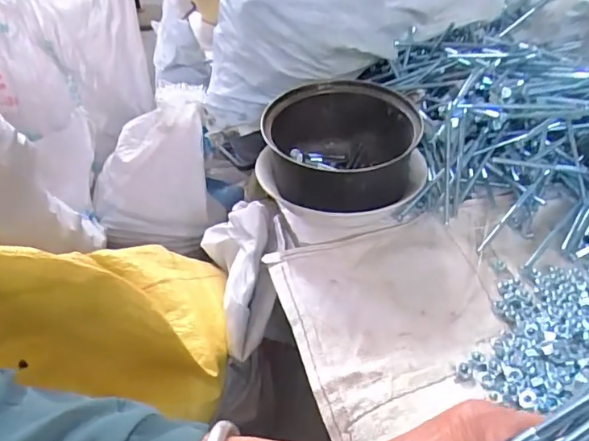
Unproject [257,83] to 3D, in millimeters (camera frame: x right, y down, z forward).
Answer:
(-54, -203, 756)

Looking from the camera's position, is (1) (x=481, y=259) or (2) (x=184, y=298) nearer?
(1) (x=481, y=259)

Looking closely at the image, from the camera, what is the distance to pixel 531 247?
54.5 centimetres

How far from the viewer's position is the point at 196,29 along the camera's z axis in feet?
3.99

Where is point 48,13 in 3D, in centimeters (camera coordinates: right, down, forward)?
(-47.1, -39.9, 101.3)

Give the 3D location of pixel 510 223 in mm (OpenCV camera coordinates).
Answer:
(250, 3, 574)

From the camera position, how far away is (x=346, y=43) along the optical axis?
0.67 meters

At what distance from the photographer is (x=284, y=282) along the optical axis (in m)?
0.51

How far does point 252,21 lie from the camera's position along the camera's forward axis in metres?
0.66

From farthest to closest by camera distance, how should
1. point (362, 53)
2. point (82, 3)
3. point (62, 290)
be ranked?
point (82, 3), point (362, 53), point (62, 290)

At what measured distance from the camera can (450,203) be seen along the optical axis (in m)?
0.59

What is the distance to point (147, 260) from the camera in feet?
2.17

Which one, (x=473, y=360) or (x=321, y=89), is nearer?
(x=473, y=360)

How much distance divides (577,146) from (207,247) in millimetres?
509

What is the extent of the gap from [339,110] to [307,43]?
11.8 centimetres

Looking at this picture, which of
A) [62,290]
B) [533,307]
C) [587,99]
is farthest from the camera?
[587,99]

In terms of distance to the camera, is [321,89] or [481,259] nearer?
[481,259]

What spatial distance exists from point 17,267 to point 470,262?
44.2 centimetres

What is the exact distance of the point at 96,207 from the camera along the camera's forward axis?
0.91 metres

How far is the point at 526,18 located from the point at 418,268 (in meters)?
0.52

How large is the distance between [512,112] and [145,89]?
88.2 centimetres

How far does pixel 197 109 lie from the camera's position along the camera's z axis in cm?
79.2

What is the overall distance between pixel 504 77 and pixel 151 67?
0.86 metres
